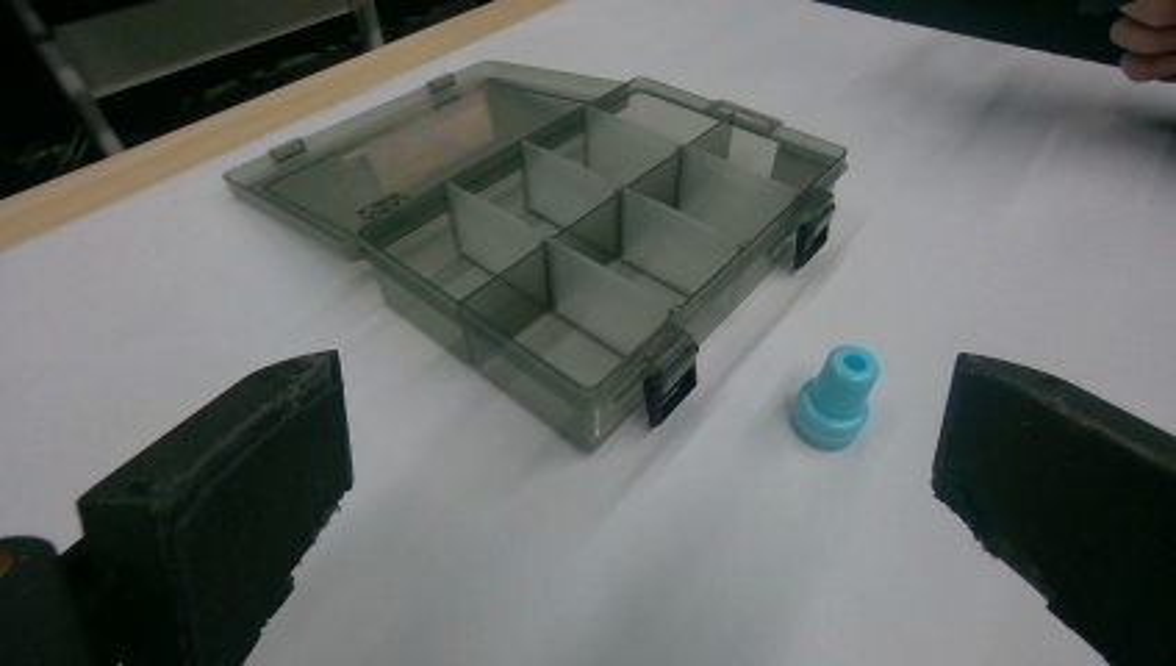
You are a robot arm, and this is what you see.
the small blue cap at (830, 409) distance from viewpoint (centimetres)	22
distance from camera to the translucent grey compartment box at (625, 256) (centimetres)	29
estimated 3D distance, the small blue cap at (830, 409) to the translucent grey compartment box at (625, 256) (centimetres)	12
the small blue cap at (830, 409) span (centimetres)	4
